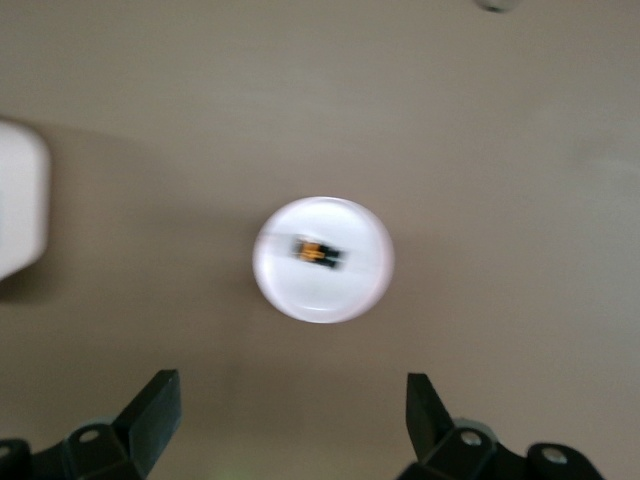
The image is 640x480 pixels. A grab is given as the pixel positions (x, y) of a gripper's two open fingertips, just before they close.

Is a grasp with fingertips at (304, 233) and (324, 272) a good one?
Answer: Yes

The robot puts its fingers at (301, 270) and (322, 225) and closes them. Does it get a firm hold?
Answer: Yes

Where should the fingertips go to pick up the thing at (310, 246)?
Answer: [[313, 266], [326, 234]]

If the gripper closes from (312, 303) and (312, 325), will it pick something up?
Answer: Yes

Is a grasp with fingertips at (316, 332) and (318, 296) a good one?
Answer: Yes

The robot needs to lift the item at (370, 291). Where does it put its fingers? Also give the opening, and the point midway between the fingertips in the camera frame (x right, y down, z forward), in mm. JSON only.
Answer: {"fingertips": [[366, 249], [392, 243]], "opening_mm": 38, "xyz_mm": [83, 6, 566]}

